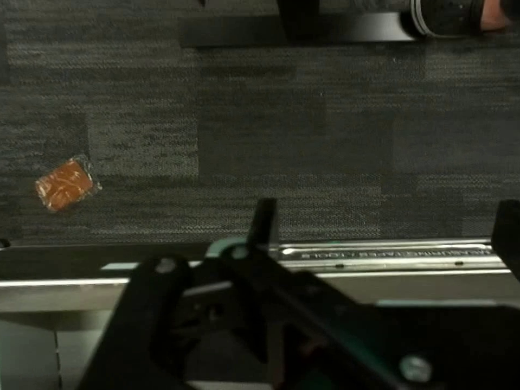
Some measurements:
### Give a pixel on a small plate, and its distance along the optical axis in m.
No small plate in view, so I can't say.

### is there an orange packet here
Yes.

